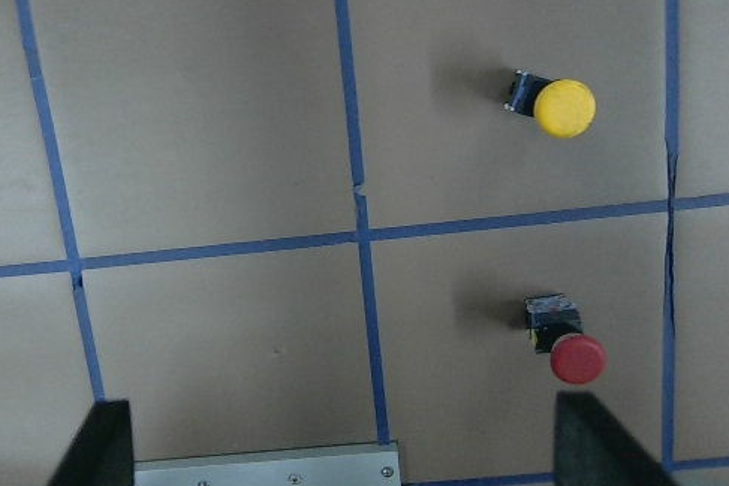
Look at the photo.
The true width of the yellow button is 38 mm.
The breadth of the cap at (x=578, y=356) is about 37 mm.
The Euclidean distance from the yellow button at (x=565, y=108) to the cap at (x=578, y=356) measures 181 mm.
